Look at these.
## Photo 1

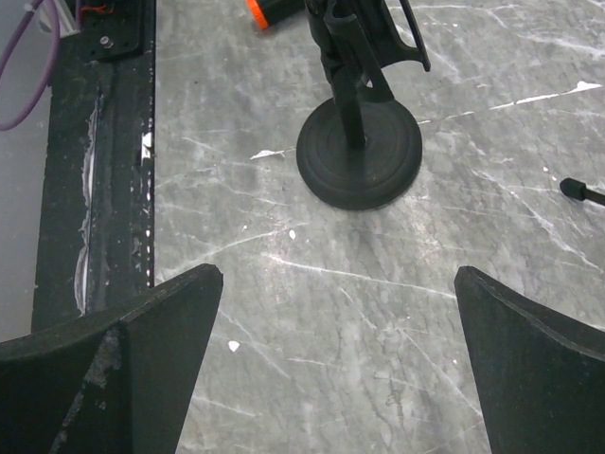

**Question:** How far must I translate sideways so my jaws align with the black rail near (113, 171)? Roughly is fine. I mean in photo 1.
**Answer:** 236 mm to the left

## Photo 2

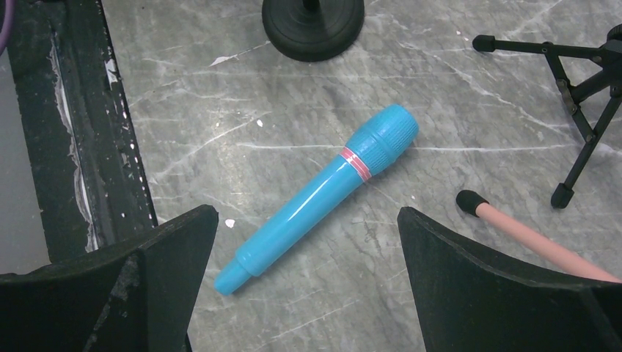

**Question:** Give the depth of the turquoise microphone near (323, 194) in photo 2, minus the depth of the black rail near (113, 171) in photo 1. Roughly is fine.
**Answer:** -135 mm

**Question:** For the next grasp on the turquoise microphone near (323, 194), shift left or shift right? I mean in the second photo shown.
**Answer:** right

